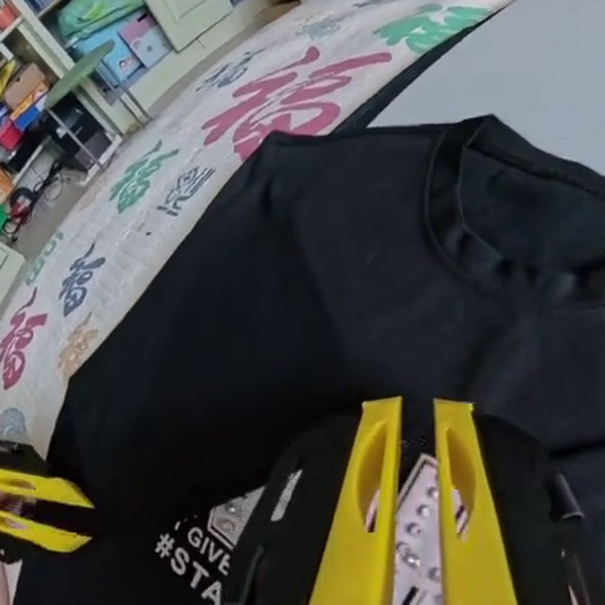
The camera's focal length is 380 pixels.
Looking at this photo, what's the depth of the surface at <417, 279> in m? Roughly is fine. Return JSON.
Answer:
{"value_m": 0.26}
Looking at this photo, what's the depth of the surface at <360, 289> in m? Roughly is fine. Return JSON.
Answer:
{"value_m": 0.27}
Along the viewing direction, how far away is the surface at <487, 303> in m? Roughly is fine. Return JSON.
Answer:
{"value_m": 0.23}
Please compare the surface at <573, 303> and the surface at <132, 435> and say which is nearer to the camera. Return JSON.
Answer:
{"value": "surface at <573, 303>"}
